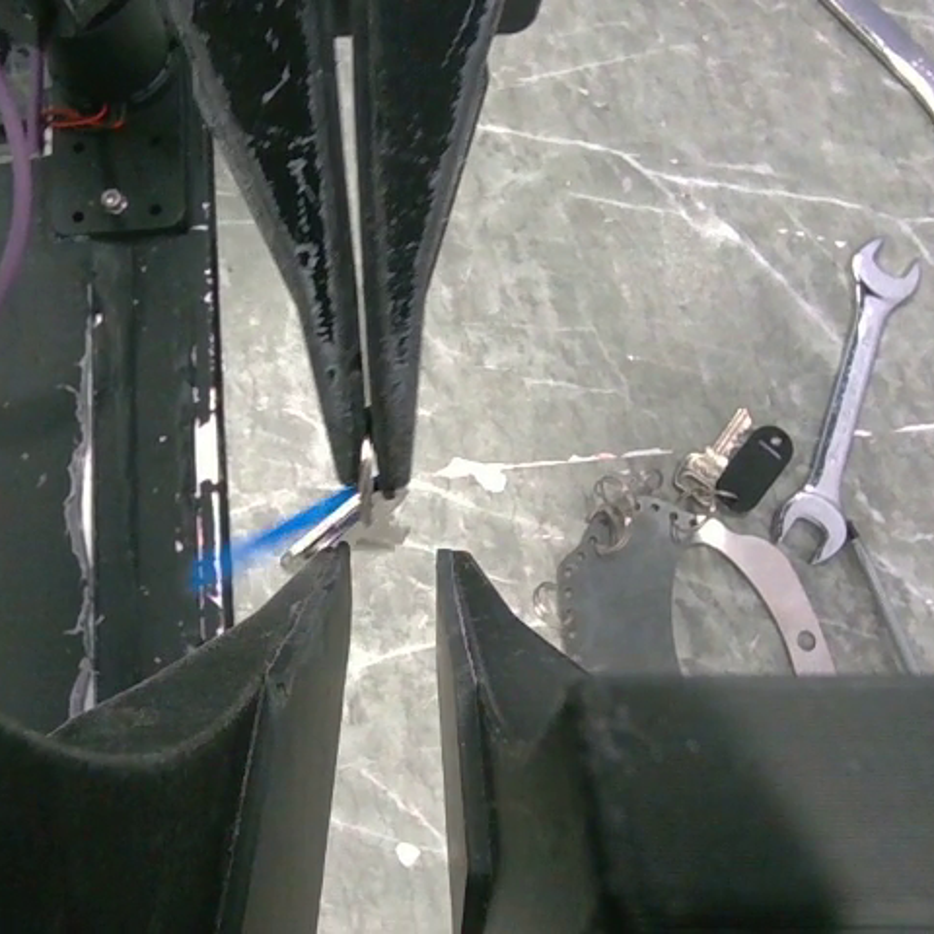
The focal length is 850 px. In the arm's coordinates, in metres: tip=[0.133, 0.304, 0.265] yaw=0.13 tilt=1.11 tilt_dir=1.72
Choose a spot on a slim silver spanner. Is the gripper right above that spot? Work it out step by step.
Slim silver spanner: at (882, 290)
Where the gripper would land: (428, 631)
Error right in the picture ~ 0.230 m
Error up in the picture ~ 0.171 m
Picture right, in the arm's axes = (cos(yaw), sin(yaw)) = (cos(0.13), sin(0.13)) = (0.992, 0.130)
Picture up, in the arm's axes = (-sin(yaw), cos(yaw)) = (-0.130, 0.992)
Move = error right * picture right + error up * picture up = 0.230 * (0.992, 0.130) + 0.171 * (-0.130, 0.992) = (0.206, 0.200) m
Goal = tip + move = (0.133, 0.304) + (0.206, 0.200) = (0.339, 0.504) m
Length of the move = sqrt(0.206**2 + 0.200**2) = 0.287 m
Lined up (within 0.02 m)? 0.287 >= 0.02, so no
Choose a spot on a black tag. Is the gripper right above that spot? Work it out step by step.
Black tag: at (757, 466)
Where the gripper would land: (428, 631)
Error right in the picture ~ 0.159 m
Error up in the picture ~ 0.079 m
Picture right, in the arm's axes = (cos(yaw), sin(yaw)) = (cos(0.13), sin(0.13)) = (0.992, 0.130)
Picture up, in the arm's axes = (-sin(yaw), cos(yaw)) = (-0.130, 0.992)
Move = error right * picture right + error up * picture up = 0.159 * (0.992, 0.130) + 0.079 * (-0.130, 0.992) = (0.147, 0.099) m
Goal = tip + move = (0.133, 0.304) + (0.147, 0.099) = (0.280, 0.403) m
Length of the move = sqrt(0.147**2 + 0.099**2) = 0.177 m
Lined up (within 0.02 m)? 0.177 >= 0.02, so no
